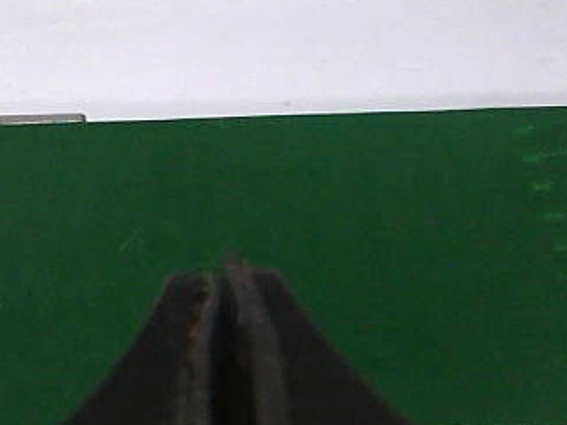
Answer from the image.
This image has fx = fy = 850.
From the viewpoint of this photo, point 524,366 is 32.5 centimetres away.
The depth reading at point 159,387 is 8.6 centimetres.
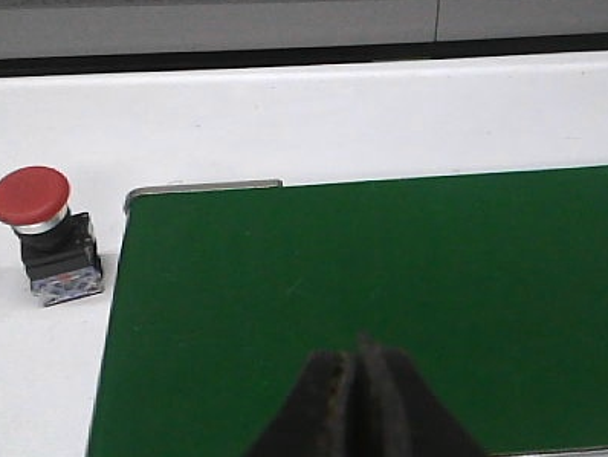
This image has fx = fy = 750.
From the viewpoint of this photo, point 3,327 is 42.3 centimetres away.
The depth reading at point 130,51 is 55.6 centimetres.
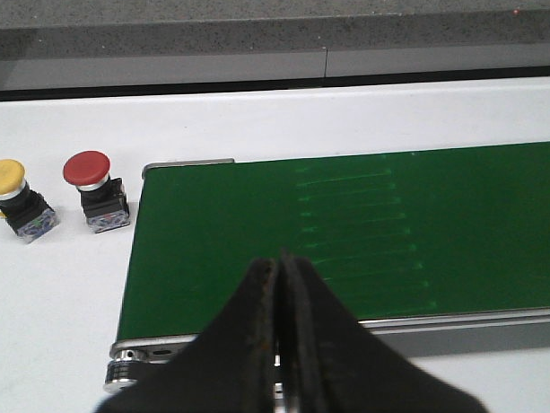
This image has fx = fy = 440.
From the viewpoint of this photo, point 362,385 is 6.4 centimetres away.
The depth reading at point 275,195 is 35.7 centimetres.
